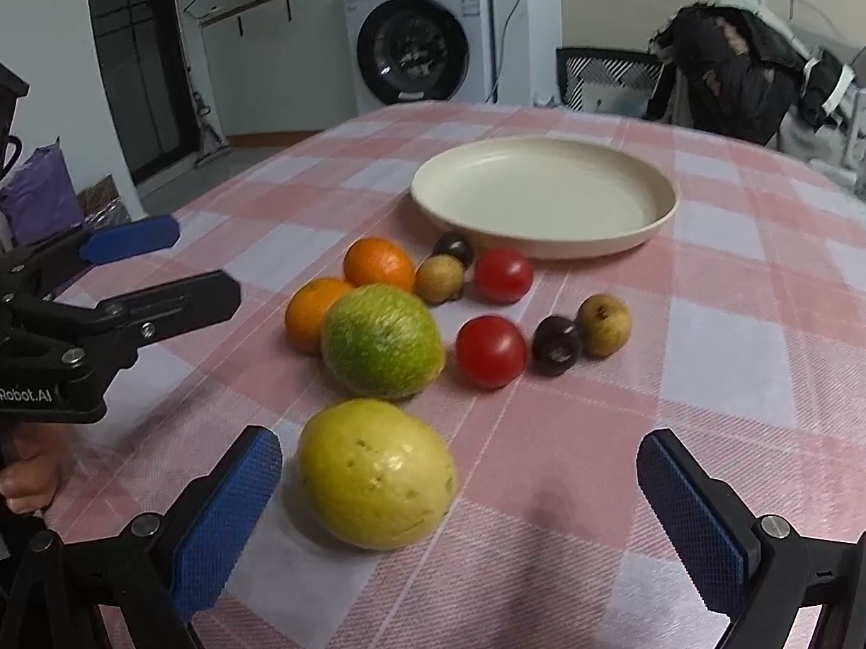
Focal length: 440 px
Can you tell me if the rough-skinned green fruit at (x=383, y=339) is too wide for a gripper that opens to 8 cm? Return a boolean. false
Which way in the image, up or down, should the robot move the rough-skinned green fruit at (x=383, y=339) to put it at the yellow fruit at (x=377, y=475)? down
